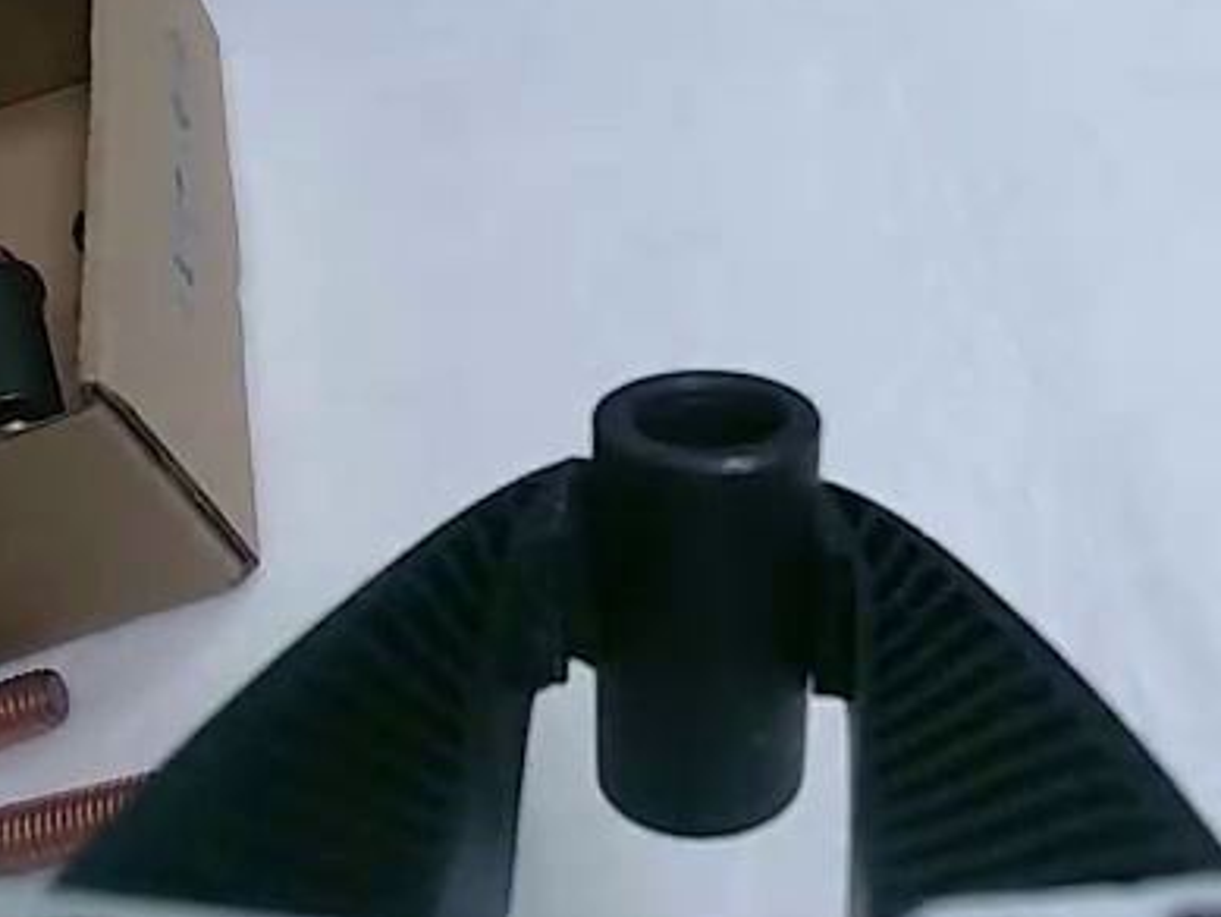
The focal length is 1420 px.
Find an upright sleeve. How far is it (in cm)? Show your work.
Pixel: (707, 610)
Edges: (710, 372), (710, 836)
Size in pixels = 836 - 372 = 464 px
Actual size ≈ 4.2 cm
Distance = focal length · actual size / size in pixels = 1420 · 4.2 / 464 = 12.9 cm
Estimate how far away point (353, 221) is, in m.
0.271
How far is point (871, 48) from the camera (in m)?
0.274
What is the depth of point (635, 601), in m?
0.120
